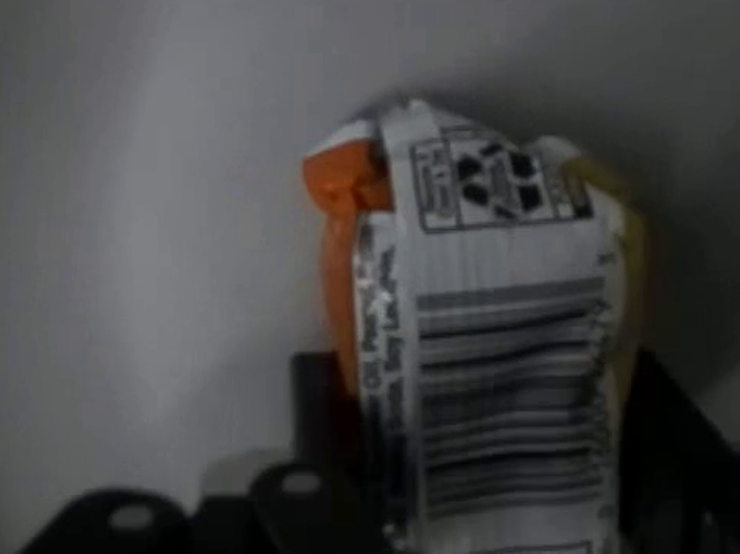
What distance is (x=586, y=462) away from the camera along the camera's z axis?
0.154 metres

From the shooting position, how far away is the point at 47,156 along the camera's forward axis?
0.161m

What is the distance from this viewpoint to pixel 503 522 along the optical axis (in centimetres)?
15.5

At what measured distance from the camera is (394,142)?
0.153m

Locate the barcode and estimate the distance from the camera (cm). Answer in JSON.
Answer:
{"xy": [511, 392], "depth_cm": 15.1}

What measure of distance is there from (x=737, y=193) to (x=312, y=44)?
0.072 meters

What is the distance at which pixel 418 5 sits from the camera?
0.549 ft

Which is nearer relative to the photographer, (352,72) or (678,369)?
(352,72)

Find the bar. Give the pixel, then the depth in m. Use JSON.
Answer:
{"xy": [507, 269], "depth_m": 0.145}

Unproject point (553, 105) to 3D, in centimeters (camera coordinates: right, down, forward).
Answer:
(2.7, -2.6, 17.6)

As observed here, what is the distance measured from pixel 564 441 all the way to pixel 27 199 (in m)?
0.083

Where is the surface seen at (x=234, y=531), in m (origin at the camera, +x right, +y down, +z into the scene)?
(-0.015, 0.028, 0.125)

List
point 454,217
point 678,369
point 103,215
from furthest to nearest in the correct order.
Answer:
point 678,369, point 103,215, point 454,217

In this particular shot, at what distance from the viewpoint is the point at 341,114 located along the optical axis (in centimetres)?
17.0

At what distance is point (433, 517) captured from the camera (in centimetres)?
15.5

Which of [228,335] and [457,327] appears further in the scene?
[228,335]

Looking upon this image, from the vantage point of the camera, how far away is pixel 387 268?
146 mm

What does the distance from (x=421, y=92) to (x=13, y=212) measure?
0.063 m

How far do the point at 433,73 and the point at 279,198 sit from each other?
0.029 meters
